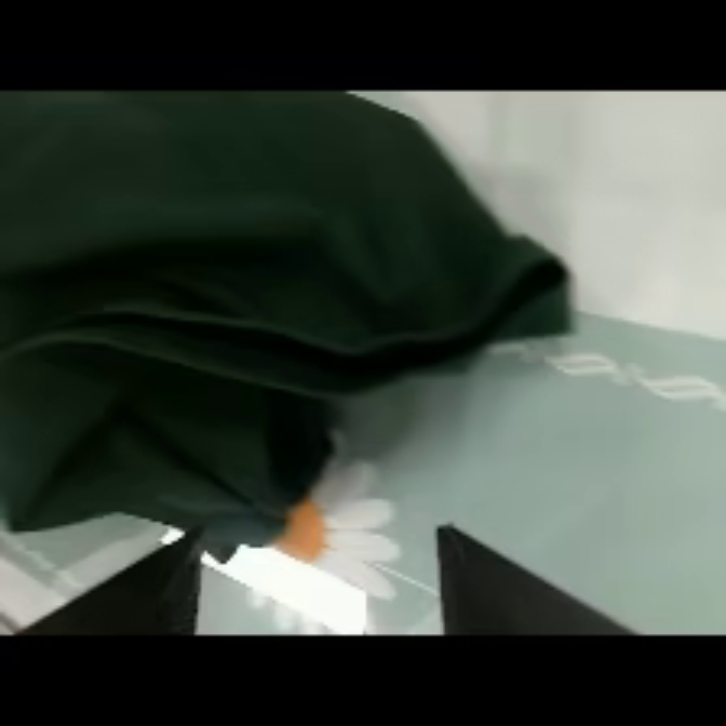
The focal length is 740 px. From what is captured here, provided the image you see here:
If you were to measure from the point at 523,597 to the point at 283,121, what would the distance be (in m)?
0.243

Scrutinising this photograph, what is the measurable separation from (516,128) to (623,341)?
0.088 meters

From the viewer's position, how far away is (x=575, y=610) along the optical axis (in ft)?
0.465

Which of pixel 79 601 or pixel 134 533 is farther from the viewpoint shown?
pixel 134 533

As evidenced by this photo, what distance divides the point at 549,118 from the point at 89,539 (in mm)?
387

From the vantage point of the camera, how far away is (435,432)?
32.6 cm

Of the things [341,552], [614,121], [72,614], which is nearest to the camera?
[72,614]

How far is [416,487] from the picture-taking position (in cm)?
33.8

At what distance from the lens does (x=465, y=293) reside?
0.289 metres

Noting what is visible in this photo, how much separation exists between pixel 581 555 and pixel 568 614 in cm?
16.9

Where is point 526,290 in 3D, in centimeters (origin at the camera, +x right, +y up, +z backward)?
(7.8, 4.2, -27.3)

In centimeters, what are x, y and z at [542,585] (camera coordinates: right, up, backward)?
(4.8, -3.8, -15.5)

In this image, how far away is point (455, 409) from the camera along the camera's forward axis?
31.8 cm

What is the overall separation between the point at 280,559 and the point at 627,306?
0.725 ft

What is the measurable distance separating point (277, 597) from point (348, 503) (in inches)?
3.21

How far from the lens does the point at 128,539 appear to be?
47.9 centimetres

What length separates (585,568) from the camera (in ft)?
0.974

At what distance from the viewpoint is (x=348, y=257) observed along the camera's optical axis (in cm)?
30.7

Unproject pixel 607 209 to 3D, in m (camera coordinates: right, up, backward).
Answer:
(0.103, 0.069, -0.262)

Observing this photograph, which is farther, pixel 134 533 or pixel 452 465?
pixel 134 533

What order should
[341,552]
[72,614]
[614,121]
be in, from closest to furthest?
1. [72,614]
2. [614,121]
3. [341,552]

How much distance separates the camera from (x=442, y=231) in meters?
0.294
